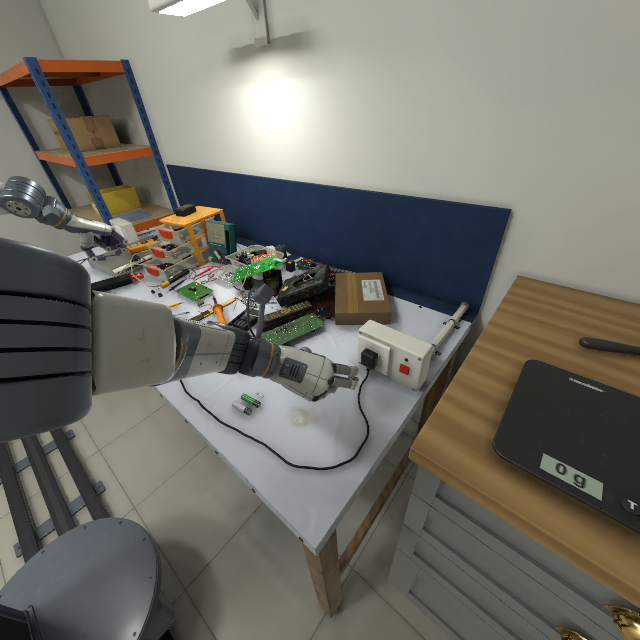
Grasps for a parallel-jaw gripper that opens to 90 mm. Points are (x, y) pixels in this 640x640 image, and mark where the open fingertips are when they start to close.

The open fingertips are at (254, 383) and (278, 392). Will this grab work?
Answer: No

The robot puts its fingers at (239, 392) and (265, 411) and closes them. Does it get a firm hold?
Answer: Yes

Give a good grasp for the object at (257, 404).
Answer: [[239, 396], [263, 407]]

